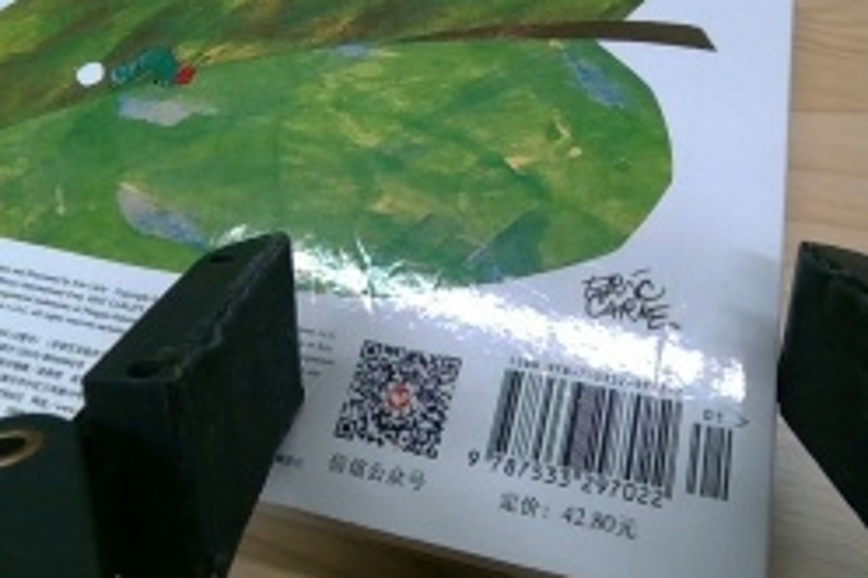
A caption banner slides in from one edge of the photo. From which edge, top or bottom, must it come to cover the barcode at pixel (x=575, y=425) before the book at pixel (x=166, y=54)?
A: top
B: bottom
B
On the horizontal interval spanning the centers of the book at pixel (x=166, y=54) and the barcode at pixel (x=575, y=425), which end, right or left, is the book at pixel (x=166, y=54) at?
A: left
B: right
A
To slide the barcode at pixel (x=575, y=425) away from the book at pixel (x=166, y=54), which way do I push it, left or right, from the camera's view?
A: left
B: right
B
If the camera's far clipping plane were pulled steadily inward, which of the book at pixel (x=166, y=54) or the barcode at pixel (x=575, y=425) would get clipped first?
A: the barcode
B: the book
B
